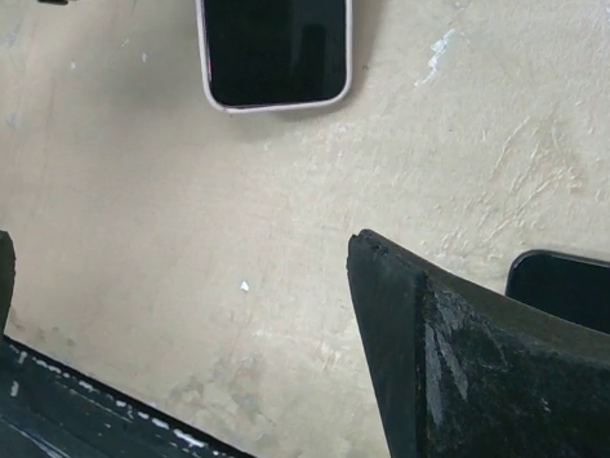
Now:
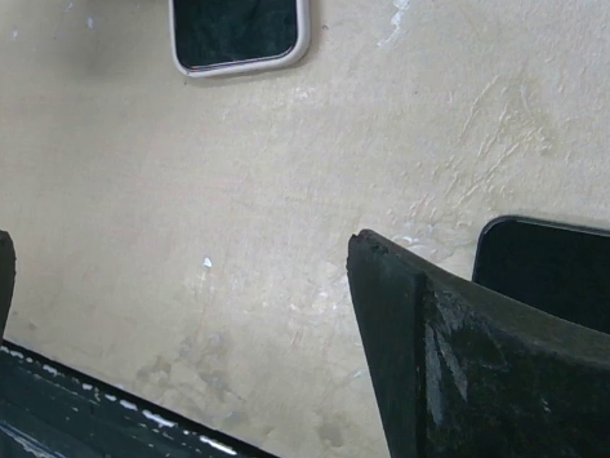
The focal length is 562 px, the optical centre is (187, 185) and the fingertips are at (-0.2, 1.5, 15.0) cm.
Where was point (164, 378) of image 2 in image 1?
[196, 398]
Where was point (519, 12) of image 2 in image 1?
[550, 58]
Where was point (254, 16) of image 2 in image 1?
[298, 57]
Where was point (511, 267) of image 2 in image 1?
[540, 300]
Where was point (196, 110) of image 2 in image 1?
[240, 140]
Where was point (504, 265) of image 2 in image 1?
[534, 298]
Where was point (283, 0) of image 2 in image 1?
[328, 45]
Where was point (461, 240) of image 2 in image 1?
[492, 272]
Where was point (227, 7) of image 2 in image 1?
[272, 48]
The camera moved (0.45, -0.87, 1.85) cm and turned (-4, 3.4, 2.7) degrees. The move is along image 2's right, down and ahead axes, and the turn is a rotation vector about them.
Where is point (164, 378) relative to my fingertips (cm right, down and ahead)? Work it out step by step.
Match in image 1: (196, 398)
Lens distortion: small
With the camera's turn undone = (196, 398) rotated by (4, -3.4, -2.7) degrees = (172, 354)
Shift in y = 354 - 378 = -24 px
Pixels from centre = 354 - 185 = 169 px
Depth = (focal length · move down - pixels from centre · move ahead) / shift = (562 · (-0.87) - 169 · 1.85) / (-24) = (-488.94 - 312.65) / (-24) = -801.59 / (-24) = 33.4 cm
Right of the camera = (x - centre x) · depth / focal length = (164 - 187) · 33.4 / 562 = -1.4 cm
Down from the camera = (y - centre y) · depth / focal length = (378 - 185) · 33.4 / 562 = 11.5 cm
From the fingertips = (right, down, depth) - fingertips = (-1.4, 11.5, 33.4) - (-0.2, 1.5, 15.0) = (-1.2, 10.0, 18.4) cm
Between the fingers? no
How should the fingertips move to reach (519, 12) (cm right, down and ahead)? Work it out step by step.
Match in image 1: (550, 58)
Lens distortion: small
With the camera's turn undone = (550, 58) rotated by (4, -3.4, -2.7) degrees = (504, 5)
Shift in x = 504 - 519 = -15 px
Pixels from centre = 504 - 187 = 317 px
Depth = (focal length · move right - pixels from centre · move ahead) / shift = (562 · 0.45 - 317 · 1.85) / (-15) = (252.9 - 586.45) / (-15) = -333.55 / (-15) = 22.2 cm
Right of the camera ≈ 13.3 cm
Down from the camera ≈ -6.9 cm
From the fingertips = (right, down, depth) - fingertips = (13.3, -6.9, 22.2) - (-0.2, 1.5, 15.0) = (13.5, -8.4, 7.2) cm
Between the fingers? no
